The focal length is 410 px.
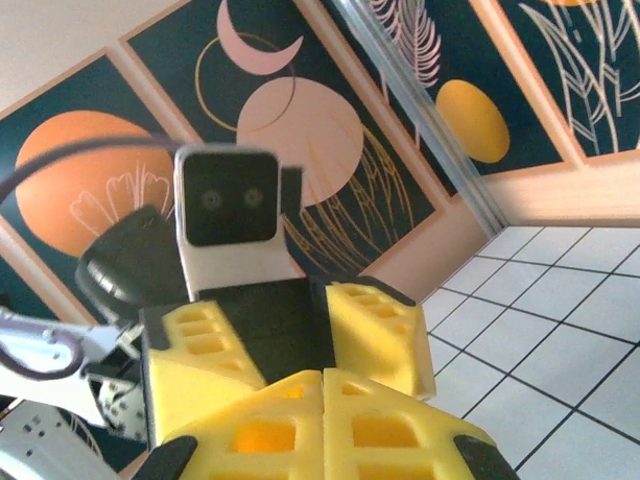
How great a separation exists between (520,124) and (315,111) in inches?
14.65

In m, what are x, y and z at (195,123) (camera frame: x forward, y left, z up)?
(0.762, 0.231, 0.216)

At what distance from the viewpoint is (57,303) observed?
0.717 metres

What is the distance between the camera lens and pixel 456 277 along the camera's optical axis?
81.8cm

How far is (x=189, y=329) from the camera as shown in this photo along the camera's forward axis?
13.4 cm

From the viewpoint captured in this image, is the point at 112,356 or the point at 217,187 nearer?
the point at 217,187

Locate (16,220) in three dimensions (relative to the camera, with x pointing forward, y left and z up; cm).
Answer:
(69.4, 52.1, 3.3)

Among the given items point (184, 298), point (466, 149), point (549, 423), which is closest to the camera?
point (184, 298)

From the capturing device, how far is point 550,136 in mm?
650

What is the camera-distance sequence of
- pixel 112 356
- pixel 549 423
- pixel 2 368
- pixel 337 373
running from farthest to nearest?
pixel 549 423 → pixel 2 368 → pixel 112 356 → pixel 337 373

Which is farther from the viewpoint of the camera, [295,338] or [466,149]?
[466,149]

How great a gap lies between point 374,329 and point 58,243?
74.4 cm

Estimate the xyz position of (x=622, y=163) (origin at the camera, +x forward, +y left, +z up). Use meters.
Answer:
(0.577, -0.424, 0.107)

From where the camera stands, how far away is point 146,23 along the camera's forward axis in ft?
2.394

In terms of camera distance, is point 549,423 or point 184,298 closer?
point 184,298

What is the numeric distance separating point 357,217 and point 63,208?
544mm

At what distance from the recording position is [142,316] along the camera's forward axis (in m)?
0.141

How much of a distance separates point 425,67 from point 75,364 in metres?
0.749

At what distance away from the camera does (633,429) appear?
371mm

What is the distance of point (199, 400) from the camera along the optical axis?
0.106 m

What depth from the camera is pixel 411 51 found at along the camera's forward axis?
31.08 inches

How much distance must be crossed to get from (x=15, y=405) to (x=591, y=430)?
55.9 cm

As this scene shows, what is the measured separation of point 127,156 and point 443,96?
0.603m
